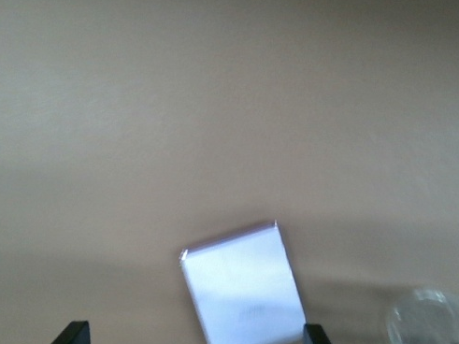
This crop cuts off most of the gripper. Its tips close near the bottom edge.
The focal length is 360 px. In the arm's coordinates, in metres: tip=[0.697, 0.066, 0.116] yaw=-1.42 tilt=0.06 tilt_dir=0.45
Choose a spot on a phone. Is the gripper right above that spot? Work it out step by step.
Phone: pixel (243, 291)
Where the gripper would land: (210, 273)
Error right in the picture ≈ 0.024 m
Error up in the picture ≈ -0.014 m
Picture right, in the arm's axes = (cos(yaw), sin(yaw)) = (cos(-1.42), sin(-1.42)) = (0.150, -0.989)
Picture up, in the arm's axes = (-sin(yaw), cos(yaw)) = (0.989, 0.150)
Move = error right · picture right + error up · picture up = 0.024 · (0.150, -0.989) + (-0.014) · (0.989, 0.150) = (-0.010, -0.026) m
New position = tip + move = (0.697, 0.066) + (-0.010, -0.026) = (0.687, 0.040) m
Distance to move = √((-0.010)² + (-0.026)²) = 0.028 m
Lined up (within 0.02 m)? 0.028 ≥ 0.02, so no
